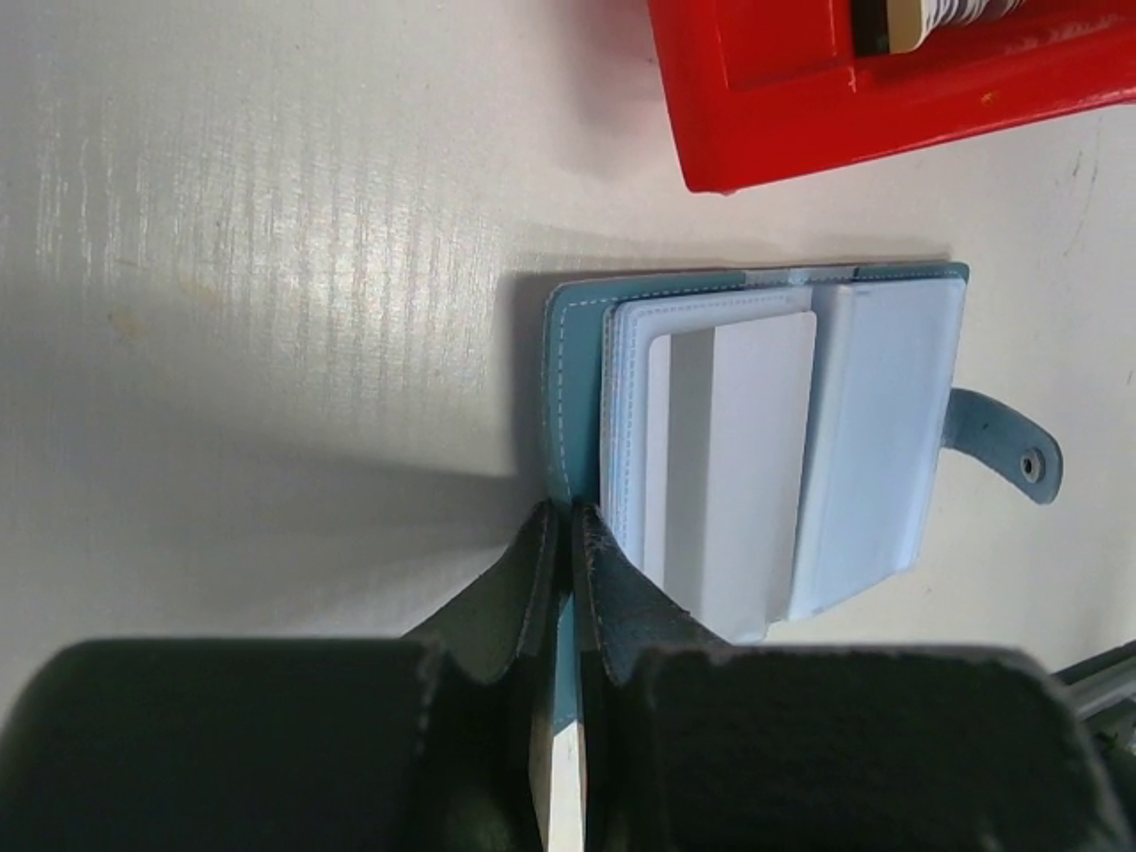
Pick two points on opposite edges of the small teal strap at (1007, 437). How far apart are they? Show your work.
Actual size ≈ 1.9 cm
Edge pixels: (989, 468), (1022, 413)
Apparent size = sqrt((1022 - 989)^2 + (468 - 413)^2) = 64 px
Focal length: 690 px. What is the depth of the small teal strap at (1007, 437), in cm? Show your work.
Distance from the camera = focal length * actual size / apparent size = 690 * 1.9 / 64 = 20.5 cm
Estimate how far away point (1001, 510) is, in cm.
28.1
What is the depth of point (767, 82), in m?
0.105
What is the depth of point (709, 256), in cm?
15.4
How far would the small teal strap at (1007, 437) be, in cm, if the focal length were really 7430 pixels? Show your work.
Distance from the camera = focal length * actual size / apparent size = 7430 * 1.9 / 64 = 220.6 cm
